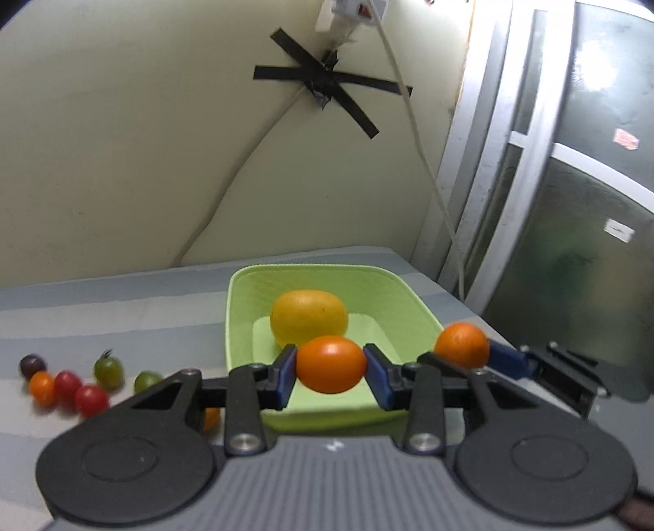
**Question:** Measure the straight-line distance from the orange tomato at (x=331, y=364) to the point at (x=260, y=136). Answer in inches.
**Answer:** 12.4

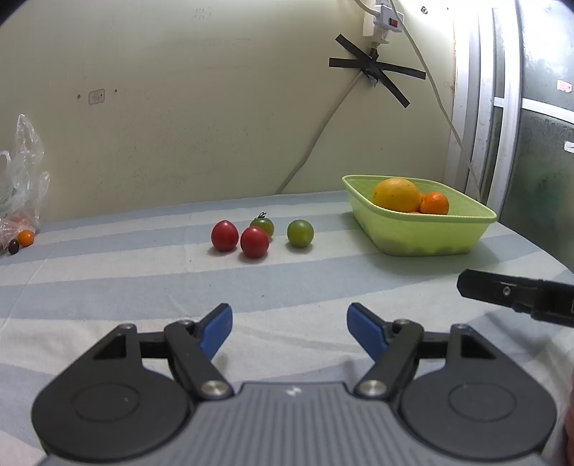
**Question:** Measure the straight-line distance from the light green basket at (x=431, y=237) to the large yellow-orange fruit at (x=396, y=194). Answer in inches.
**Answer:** 3.1

